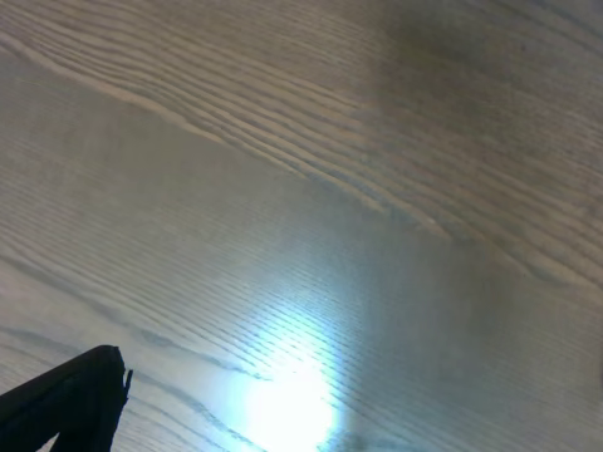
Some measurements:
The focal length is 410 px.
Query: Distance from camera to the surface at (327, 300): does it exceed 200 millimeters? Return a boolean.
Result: true
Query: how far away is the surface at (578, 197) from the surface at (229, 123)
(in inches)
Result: 12.3 inches
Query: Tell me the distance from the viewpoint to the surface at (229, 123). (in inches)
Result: 14.8 inches
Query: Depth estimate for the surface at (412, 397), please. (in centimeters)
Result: 36.1 centimeters
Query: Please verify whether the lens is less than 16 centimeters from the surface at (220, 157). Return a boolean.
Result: false
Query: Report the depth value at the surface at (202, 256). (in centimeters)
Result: 38.5 centimeters
